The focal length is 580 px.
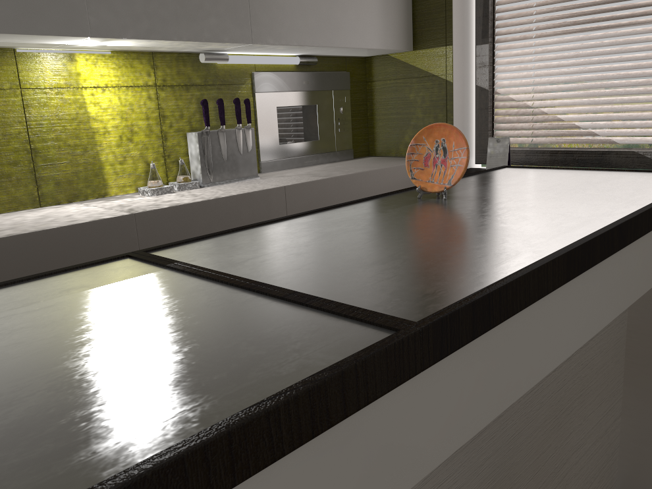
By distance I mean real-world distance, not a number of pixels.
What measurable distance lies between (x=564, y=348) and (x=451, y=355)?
0.36 m

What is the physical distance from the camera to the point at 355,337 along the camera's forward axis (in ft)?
2.14

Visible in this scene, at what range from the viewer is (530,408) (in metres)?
1.43

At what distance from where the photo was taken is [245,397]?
1.74 ft

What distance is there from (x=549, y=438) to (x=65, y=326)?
4.22ft

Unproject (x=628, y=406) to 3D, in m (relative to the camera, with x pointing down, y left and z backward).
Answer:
(0.54, -1.01, -1.96)

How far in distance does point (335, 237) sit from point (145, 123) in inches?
58.3

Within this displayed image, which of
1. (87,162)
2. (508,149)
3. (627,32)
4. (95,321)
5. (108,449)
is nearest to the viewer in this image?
(108,449)

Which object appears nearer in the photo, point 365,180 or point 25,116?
point 25,116

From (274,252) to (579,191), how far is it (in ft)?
2.91

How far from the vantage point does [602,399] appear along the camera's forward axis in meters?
1.82

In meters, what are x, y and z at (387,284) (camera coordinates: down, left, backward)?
(0.06, -0.09, -0.83)

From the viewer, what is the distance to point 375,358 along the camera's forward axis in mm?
600

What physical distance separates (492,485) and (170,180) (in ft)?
5.68

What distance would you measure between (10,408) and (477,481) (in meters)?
1.02

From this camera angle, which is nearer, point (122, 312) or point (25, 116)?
point (122, 312)

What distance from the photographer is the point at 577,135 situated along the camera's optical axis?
2.71 m

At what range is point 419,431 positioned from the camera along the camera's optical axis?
688 millimetres

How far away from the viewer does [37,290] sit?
91 centimetres

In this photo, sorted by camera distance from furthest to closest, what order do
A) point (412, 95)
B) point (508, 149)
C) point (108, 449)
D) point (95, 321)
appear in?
point (412, 95) → point (508, 149) → point (95, 321) → point (108, 449)

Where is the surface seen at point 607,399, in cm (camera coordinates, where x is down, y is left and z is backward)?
(49, -89, -186)

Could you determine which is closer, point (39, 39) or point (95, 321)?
point (95, 321)

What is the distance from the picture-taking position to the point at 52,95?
6.80 feet
